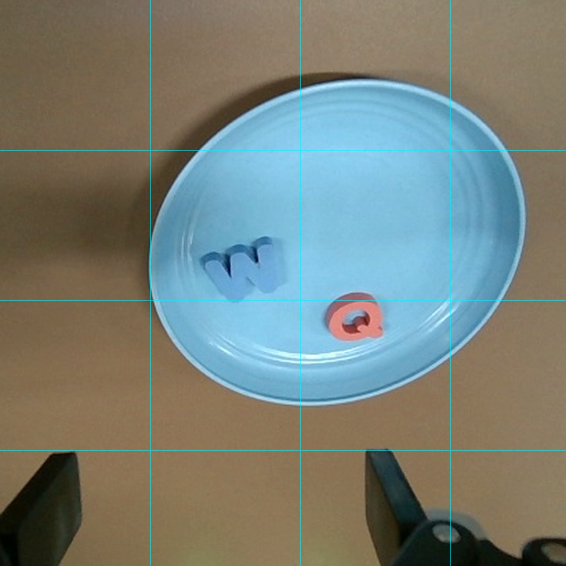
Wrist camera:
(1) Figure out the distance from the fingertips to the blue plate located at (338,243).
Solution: About 6.3 inches.
